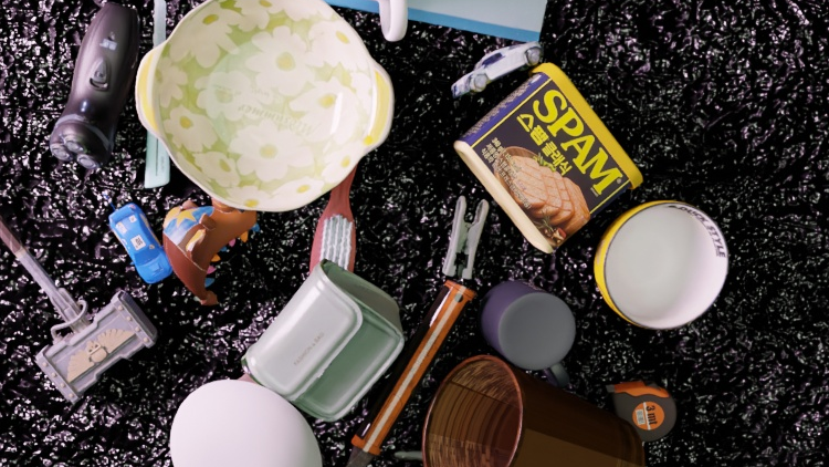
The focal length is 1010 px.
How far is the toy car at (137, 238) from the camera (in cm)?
89.8
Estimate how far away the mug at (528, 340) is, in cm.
94.1
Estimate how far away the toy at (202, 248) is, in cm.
92.1
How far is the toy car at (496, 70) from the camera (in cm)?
90.7
